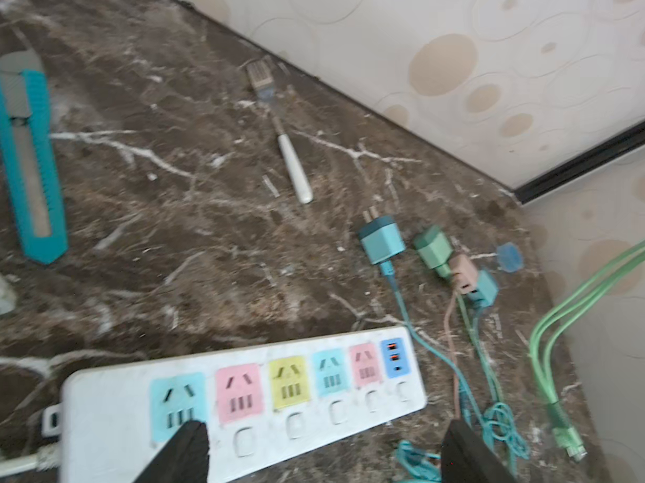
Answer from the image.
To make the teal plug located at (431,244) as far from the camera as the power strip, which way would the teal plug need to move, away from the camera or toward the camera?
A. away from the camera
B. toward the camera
B. toward the camera
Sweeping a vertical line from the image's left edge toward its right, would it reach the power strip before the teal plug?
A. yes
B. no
A. yes
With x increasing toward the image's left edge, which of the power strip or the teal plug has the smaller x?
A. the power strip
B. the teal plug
B. the teal plug
